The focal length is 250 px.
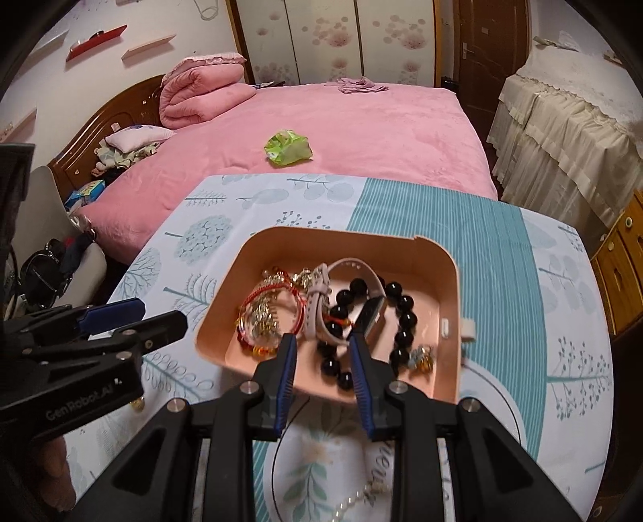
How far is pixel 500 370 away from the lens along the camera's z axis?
154mm

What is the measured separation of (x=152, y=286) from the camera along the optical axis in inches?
10.17

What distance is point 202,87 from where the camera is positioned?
3.811ft

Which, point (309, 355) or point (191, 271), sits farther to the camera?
point (191, 271)

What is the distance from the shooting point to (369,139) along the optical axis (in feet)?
2.215

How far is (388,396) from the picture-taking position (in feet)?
0.239

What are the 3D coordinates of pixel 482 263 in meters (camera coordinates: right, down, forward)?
(0.167, -0.014, 0.218)

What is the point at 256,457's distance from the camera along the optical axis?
14.3cm

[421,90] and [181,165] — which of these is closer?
[181,165]

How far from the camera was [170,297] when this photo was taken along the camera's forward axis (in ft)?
0.801

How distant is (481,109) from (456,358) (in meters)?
3.214

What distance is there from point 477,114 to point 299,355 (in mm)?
3190

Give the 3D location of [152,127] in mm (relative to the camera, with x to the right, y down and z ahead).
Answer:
(-1131, -996, 1109)

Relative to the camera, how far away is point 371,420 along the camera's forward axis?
2.61 inches

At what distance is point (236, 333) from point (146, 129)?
5.553 ft

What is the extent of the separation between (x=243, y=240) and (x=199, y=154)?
2.701 feet

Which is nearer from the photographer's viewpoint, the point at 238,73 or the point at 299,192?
the point at 299,192

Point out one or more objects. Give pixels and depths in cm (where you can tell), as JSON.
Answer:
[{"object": "black bead bracelet", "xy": [406, 317]}, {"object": "pearl strand", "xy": [354, 502]}, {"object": "pink watch", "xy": [318, 305], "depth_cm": 16.2}, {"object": "pink tray", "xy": [450, 321], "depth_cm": 15.4}]
